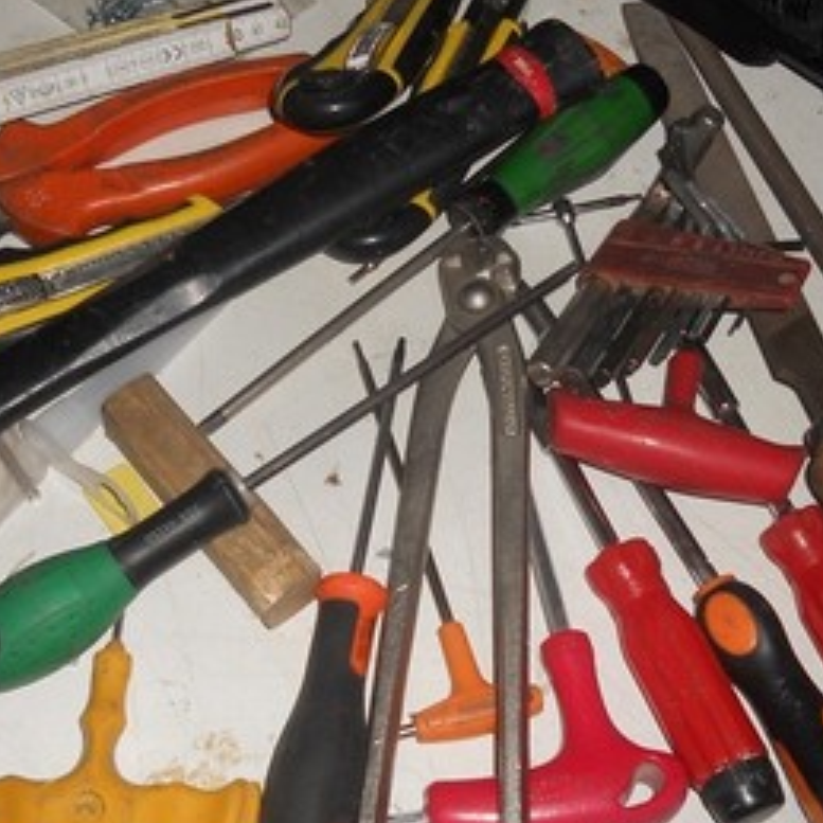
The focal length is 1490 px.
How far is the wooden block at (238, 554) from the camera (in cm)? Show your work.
Endpoints: (119, 389), (302, 609)
Physical size ≈ 9.0 cm
Size in the image = √((302 − 119)² + (609 − 389)²) = 286 px
Depth = focal length × physical size ÷ size in the image = 1490 × 9.0 ÷ 286 = 46.9 cm
